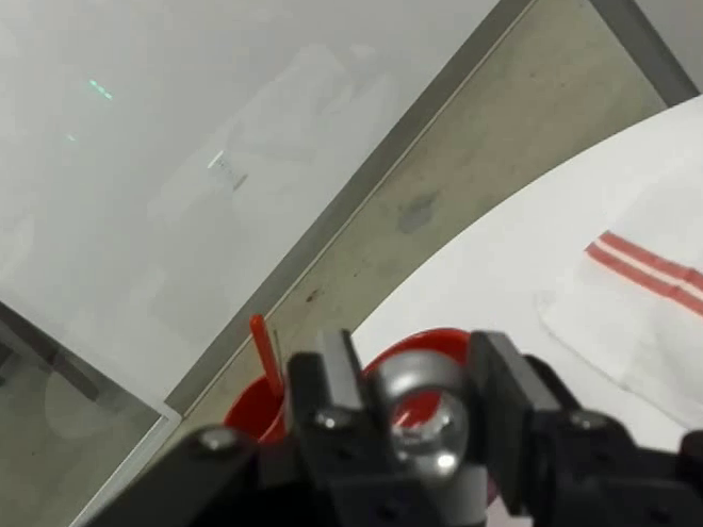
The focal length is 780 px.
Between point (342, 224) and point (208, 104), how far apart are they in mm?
695

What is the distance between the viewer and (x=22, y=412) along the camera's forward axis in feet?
8.54

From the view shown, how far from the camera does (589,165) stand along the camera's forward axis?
761 millimetres

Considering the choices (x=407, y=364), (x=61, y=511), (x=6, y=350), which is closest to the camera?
(x=407, y=364)

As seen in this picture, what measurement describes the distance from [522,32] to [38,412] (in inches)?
87.22

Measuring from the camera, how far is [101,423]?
275.7cm

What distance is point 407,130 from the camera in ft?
9.73

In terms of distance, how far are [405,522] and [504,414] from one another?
0.06 meters

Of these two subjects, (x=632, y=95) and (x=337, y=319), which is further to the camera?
(x=337, y=319)

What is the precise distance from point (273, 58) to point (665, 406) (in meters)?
2.31

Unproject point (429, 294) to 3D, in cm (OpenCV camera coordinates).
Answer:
(7.8, 3.2, 80.9)

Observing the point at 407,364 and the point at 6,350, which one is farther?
the point at 6,350

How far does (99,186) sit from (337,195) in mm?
874

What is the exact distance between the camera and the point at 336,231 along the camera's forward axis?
2.96 m

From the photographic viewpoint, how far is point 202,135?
2603 mm

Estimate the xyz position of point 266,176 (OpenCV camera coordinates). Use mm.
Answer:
(-303, -308, 2756)

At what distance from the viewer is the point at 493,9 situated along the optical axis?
2960mm

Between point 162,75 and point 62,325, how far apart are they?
0.89 metres

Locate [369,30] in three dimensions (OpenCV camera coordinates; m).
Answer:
(0.054, -0.815, 2.791)

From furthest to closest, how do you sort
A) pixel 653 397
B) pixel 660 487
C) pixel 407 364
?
1. pixel 653 397
2. pixel 407 364
3. pixel 660 487

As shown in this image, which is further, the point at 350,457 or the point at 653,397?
the point at 653,397

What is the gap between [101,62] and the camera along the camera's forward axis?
2382mm

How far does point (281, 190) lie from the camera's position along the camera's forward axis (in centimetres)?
280.4
